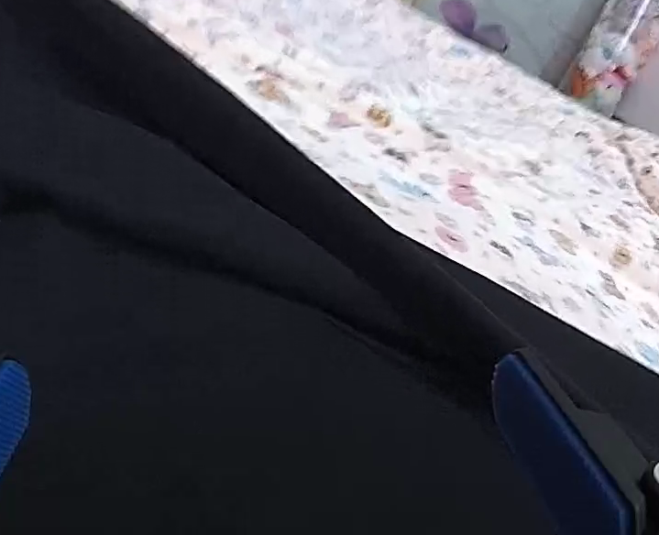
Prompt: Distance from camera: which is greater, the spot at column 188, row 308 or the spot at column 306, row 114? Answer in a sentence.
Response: The spot at column 306, row 114 is the farther one.

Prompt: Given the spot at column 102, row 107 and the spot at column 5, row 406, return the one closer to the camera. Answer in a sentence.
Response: The spot at column 5, row 406 is nearer.

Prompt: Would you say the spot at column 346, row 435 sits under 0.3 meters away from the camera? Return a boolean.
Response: True

